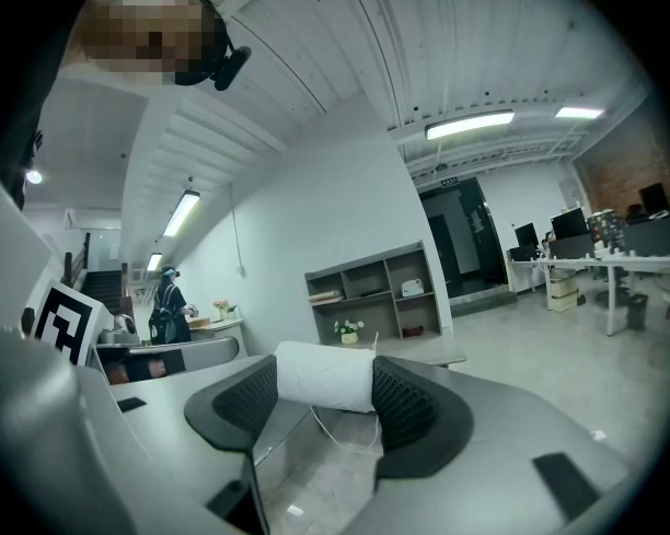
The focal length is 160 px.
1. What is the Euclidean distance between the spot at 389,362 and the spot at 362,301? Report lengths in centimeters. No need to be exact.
112
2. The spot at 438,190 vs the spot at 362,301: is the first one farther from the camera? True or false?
True.
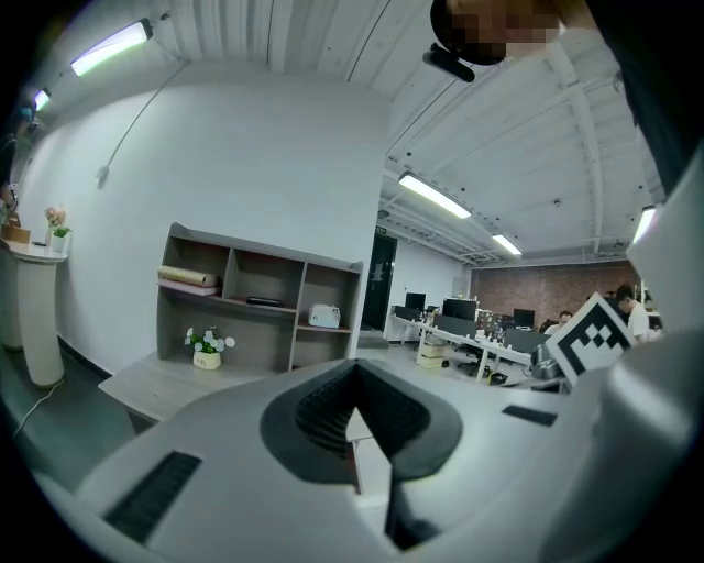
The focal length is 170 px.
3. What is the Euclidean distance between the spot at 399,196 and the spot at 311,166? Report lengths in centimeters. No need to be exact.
194
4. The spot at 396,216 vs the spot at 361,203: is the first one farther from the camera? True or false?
True.
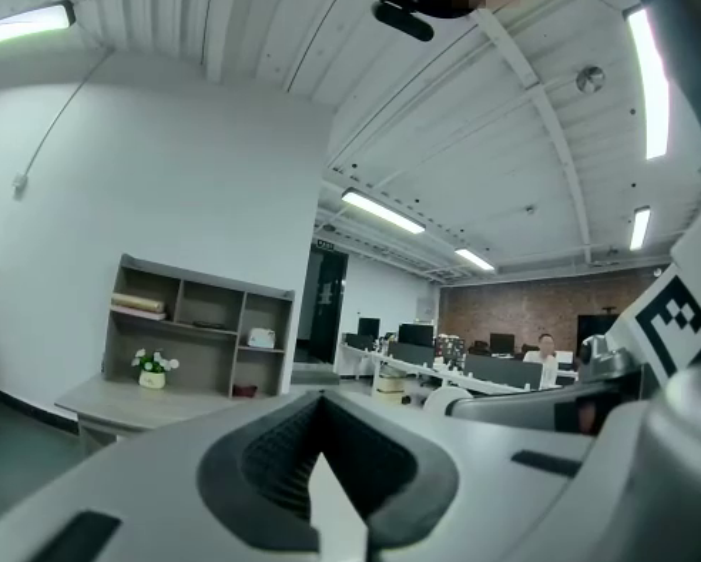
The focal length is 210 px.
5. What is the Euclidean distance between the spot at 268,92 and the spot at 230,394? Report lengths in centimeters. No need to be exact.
196
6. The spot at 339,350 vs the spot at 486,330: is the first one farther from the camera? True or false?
False.
